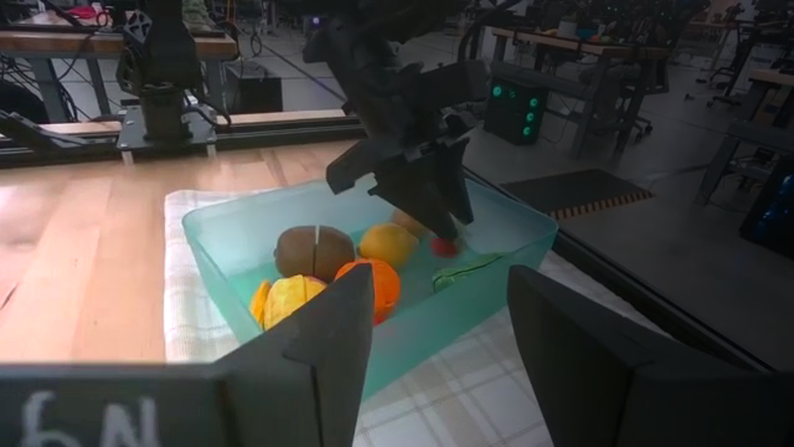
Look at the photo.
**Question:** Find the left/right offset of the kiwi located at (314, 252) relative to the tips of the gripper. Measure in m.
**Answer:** 0.077 meters to the left.

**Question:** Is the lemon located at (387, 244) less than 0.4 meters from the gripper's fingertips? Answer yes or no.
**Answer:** Yes.

